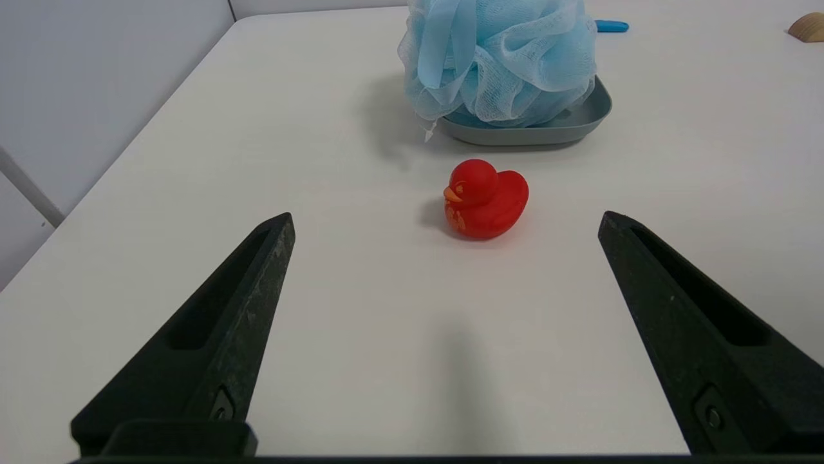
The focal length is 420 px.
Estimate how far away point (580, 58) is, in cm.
24.3
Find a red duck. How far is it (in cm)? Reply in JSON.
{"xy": [487, 194], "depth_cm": 23.2}
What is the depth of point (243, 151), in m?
0.33
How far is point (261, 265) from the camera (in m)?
0.10
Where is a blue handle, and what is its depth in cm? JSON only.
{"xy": [608, 26], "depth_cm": 44.9}
